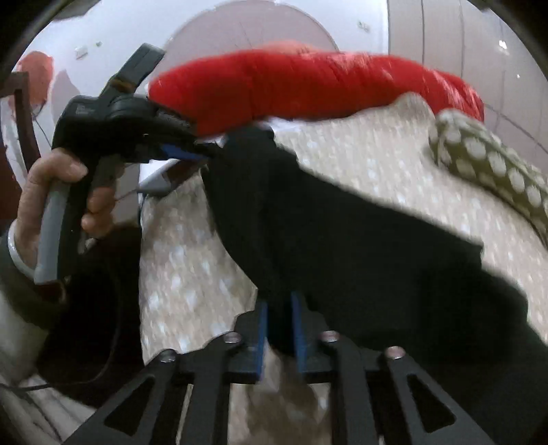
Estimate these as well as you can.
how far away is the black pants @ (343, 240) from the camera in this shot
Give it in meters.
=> 0.151 m
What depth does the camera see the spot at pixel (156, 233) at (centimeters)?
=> 20.0 cm
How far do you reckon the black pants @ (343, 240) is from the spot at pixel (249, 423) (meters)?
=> 0.140 m
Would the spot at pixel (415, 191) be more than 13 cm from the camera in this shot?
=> yes
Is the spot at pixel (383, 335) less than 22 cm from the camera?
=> yes
